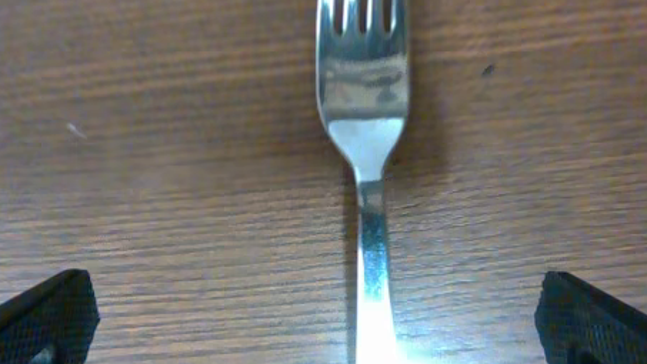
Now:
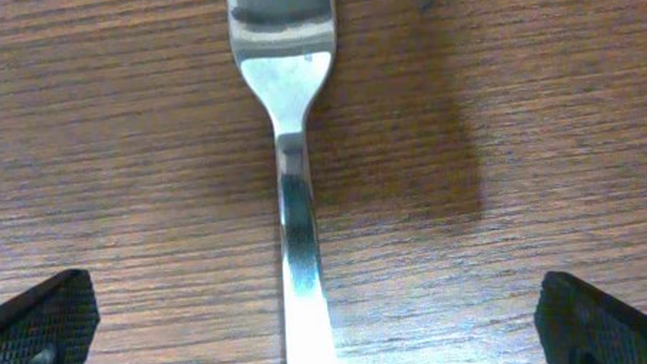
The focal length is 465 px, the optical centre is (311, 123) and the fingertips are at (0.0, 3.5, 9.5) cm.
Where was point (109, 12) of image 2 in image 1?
[206, 68]
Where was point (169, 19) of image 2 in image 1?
[260, 77]
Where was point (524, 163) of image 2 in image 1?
[572, 215]
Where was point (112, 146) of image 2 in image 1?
[203, 187]
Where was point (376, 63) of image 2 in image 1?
[443, 123]
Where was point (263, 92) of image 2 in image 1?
[346, 147]
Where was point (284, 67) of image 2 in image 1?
[365, 126]
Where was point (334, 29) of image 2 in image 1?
[408, 93]
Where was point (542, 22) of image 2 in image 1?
[590, 92]
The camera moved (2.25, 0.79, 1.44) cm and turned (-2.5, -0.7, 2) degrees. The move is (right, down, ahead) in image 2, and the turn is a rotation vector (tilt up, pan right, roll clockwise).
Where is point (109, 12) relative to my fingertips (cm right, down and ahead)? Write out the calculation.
Same point in image 1: (206, 68)
Lens distortion: small
With the camera's turn undone = (206, 68) rotated by (2.5, 0.7, -2) degrees = (209, 51)
Disparity in x = 209 - 109 = 100 px
Pixels from centre = 209 - 311 = -102 px
Depth = (focal length * move right - pixels from centre * move ahead) / disparity = (465 * 2.25 - (-102) * 1.44) / 100 = (1046.25 - (-146.88)) / 100 = 1193.13 / 100 = 11.9 cm
Right of the camera = (x - centre x) * depth / focal length = (109 - 311) * 11.9 / 465 = -5.2 cm
Down from the camera = (y - centre y) * depth / focal length = (12 - 123) * 11.9 / 465 = -2.8 cm
From the fingertips = (right, down, depth) - fingertips = (-5.2, -2.8, 11.9) - (0.0, 3.5, 9.5) = (-5.2, -6.3, 2.4) cm
Would closing now pinch that exact spot? no
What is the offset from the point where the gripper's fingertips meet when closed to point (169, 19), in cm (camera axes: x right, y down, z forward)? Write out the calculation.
Same point in image 1: (260, 77)
Lens distortion: small
With the camera's turn undone = (260, 77) rotated by (2.5, 0.7, -2) degrees = (264, 58)
Disparity in x = 264 - 169 = 95 px
Pixels from centre = 264 - 311 = -47 px
Depth = (focal length * move right - pixels from centre * move ahead) / disparity = (465 * 2.25 - (-47) * 1.44) / 95 = (1046.25 - (-67.68)) / 95 = 1113.93 / 95 = 11.7 cm
Right of the camera = (x - centre x) * depth / focal length = (169 - 311) * 11.7 / 465 = -3.6 cm
Down from the camera = (y - centre y) * depth / focal length = (19 - 123) * 11.7 / 465 = -2.6 cm
From the fingertips = (right, down, depth) - fingertips = (-3.6, -2.6, 11.7) - (0.0, 3.5, 9.5) = (-3.6, -6.1, 2.2) cm
Would closing now pinch that exact spot? no
